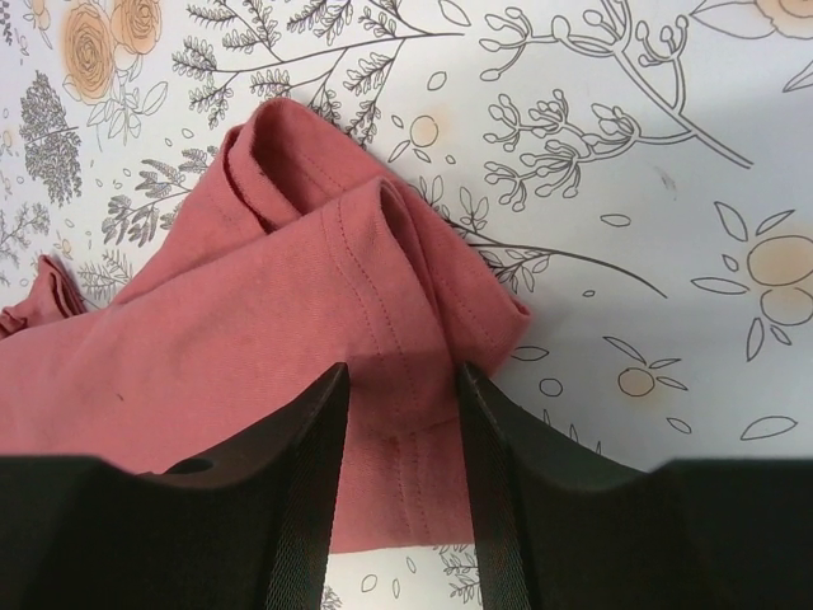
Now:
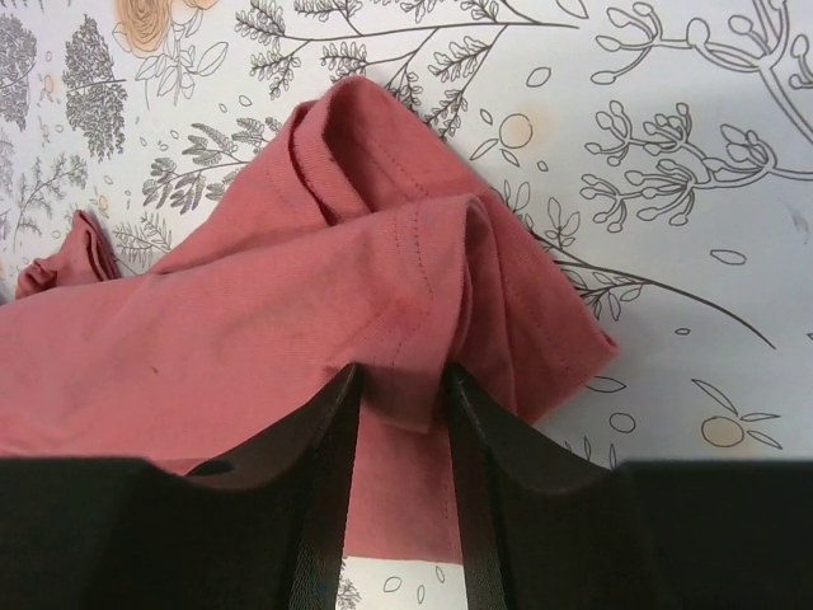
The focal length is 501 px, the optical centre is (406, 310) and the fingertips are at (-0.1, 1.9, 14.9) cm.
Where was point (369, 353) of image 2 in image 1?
[313, 350]
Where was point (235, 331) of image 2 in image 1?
[189, 345]
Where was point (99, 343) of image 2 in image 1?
[65, 377]
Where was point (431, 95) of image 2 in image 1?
[348, 109]
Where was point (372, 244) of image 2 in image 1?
[303, 241]
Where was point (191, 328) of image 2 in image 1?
[151, 350]
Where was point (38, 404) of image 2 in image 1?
[12, 449]
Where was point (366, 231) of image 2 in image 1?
[296, 231]
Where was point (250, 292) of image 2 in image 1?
[198, 304]
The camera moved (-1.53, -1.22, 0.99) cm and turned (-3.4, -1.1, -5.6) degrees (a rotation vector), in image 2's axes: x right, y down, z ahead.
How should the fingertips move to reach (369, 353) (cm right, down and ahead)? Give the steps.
Match in image 1: (313, 350)
Lens distortion: small
With the camera's turn undone = (313, 350) rotated by (3.4, 1.1, 5.6) degrees = (321, 311)
Parallax in x = 321 - 369 = -48 px
Pixels from centre = 321 - 406 = -85 px
Depth = (focal length × move right - pixels from centre × move ahead) / parallax = (501 × (-1.53) - (-85) × 0.99) / (-48) = (-766.53 - (-84.15)) / (-48) = -682.38 / (-48) = 14.2 cm
Right of the camera = (x - centre x) × depth / focal length = (369 - 406) × 14.2 / 501 = -1.0 cm
Down from the camera = (y - centre y) × depth / focal length = (353 - 310) × 14.2 / 501 = 1.2 cm
From the fingertips = (right, down, depth) - fingertips = (-1.0, 1.2, 14.2) - (-0.1, 1.9, 14.9) = (-0.9, -0.7, -0.7) cm
If I closed now, would that point be between the fingertips? yes
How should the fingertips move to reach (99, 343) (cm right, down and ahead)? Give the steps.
Match in image 1: (65, 377)
Lens distortion: small
With the camera's turn undone = (65, 377) rotated by (3.4, 1.1, 5.6) degrees = (77, 314)
Parallax in y = 314 - 343 = -29 px
Pixels from centre = 314 - 310 = 4 px
Depth = (focal length × move down - pixels from centre × move ahead) / parallax = (501 × (-1.22) - 4 × 0.99) / (-29) = (-611.22 - 3.96) / (-29) = -615.18 / (-29) = 21.2 cm
Right of the camera ≈ -13.2 cm
Down from the camera ≈ 1.4 cm
From the fingertips = (right, down, depth) - fingertips = (-13.2, 1.4, 21.2) - (-0.1, 1.9, 14.9) = (-13.1, -0.5, 6.3) cm
If I closed now, would that point be between the fingertips? no
